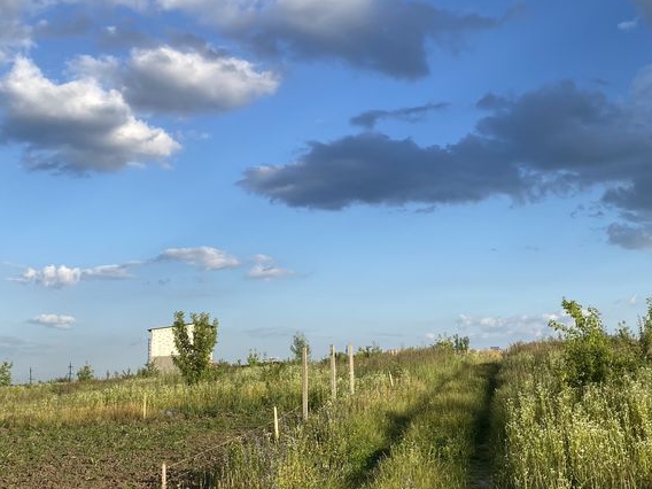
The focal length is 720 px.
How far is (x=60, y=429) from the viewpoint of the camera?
2649cm

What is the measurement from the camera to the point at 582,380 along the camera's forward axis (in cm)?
1733

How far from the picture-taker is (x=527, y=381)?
17587 millimetres

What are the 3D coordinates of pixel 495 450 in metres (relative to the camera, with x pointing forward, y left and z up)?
(14.22, -3.37, -4.05)

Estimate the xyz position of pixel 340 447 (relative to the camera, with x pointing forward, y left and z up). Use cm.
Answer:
(1568, -36, -428)

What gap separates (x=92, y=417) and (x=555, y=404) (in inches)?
776

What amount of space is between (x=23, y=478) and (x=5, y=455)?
164 inches

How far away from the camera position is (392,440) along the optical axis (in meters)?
17.2

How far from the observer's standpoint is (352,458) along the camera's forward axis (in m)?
15.2

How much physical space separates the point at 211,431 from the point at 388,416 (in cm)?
660

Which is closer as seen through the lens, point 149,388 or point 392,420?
point 392,420

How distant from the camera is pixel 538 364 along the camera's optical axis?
2759cm

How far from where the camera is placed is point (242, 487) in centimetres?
1227

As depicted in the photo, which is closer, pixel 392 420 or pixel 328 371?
pixel 392 420

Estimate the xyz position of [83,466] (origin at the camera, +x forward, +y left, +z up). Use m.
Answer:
(18.92, 5.88, -5.43)

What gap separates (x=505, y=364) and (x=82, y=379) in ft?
102

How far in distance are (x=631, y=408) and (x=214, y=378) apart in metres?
27.6

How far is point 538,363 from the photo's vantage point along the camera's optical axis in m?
28.5

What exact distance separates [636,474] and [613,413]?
3.35 m

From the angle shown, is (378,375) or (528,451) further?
(378,375)

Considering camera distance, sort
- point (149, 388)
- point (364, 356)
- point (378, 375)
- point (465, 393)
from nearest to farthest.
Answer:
point (465, 393), point (378, 375), point (149, 388), point (364, 356)

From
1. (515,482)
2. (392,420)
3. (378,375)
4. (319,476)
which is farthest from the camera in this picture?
(378,375)

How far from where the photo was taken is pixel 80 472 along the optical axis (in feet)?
59.3
